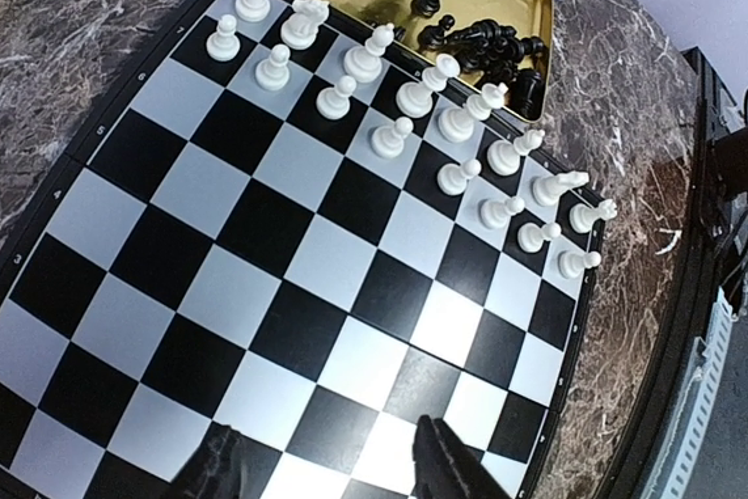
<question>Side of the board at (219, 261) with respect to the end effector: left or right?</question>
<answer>left</answer>
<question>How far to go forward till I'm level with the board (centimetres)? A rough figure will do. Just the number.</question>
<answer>9</answer>
